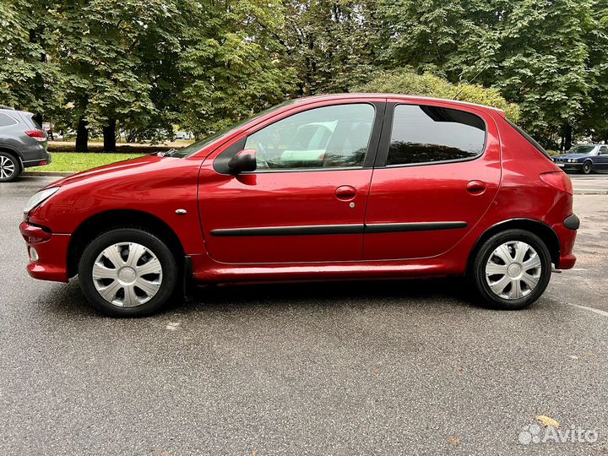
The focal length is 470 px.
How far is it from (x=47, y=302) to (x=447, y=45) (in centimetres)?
2586

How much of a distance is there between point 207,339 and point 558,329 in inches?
101

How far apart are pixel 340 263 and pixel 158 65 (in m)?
25.4

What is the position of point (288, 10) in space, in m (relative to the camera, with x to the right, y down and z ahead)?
(-0.93, -12.93, 28.14)

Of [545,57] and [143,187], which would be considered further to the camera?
[545,57]

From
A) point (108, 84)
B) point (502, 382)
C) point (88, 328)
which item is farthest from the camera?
point (108, 84)

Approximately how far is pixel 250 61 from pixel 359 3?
8256mm

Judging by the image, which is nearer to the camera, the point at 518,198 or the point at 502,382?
the point at 502,382

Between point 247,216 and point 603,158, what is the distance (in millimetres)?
26270

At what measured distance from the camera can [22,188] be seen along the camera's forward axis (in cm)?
1058

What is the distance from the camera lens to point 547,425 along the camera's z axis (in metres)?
2.31

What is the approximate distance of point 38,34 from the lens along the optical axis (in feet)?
71.0

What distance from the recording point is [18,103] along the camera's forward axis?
781 inches

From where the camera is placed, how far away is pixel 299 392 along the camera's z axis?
2.58m

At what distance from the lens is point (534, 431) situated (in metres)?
2.27

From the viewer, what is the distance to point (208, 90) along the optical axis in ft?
80.7

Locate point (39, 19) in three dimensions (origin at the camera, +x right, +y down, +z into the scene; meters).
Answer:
(-12.04, -9.51, 21.53)

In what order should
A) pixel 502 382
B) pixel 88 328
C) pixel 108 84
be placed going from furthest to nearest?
pixel 108 84
pixel 88 328
pixel 502 382

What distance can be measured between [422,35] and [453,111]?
23964mm

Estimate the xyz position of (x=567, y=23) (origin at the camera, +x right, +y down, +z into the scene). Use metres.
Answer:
(13.49, -10.50, 24.28)

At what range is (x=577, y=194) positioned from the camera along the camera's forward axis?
1298cm

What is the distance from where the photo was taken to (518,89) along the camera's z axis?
25469mm

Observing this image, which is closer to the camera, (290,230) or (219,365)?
(219,365)
